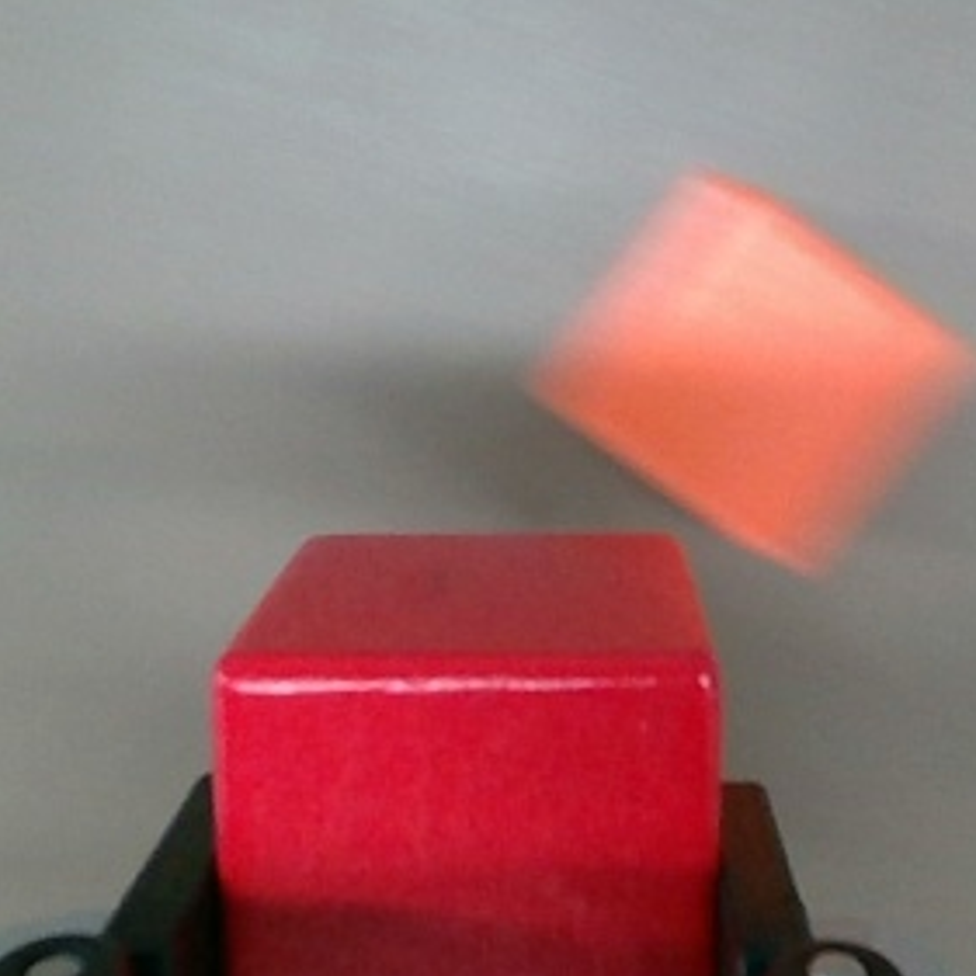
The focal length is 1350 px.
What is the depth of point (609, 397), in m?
0.231
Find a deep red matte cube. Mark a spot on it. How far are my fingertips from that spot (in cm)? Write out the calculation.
Where the fingertips would meet: at (478, 850), depth ~ 16.4 cm
Deep red matte cube: at (463, 724), depth ~ 12.9 cm
Ahead = object depth - fingertip depth = 12.9 - 16.4 = -3.5 cm
Right of the fingertips ~ 0.1 cm
Down from the fingertips ~ -2.6 cm
Distance = sqrt(ahead**2 + right**2 + down**2) = sqrt((-3.5)**2 + 0.1**2 + (-2.6)**2) = 4.4 cm
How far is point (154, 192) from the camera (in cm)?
27.7
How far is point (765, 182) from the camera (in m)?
0.277
